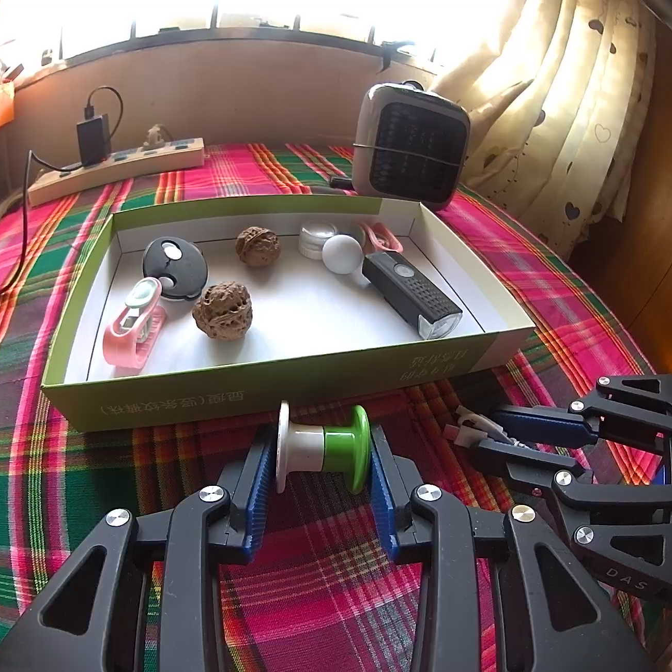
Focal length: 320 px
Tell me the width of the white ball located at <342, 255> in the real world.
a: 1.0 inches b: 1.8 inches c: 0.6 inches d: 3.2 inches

a

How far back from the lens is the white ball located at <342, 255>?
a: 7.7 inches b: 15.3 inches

a

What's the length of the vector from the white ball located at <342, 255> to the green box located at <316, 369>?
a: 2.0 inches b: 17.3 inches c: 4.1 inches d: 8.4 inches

c

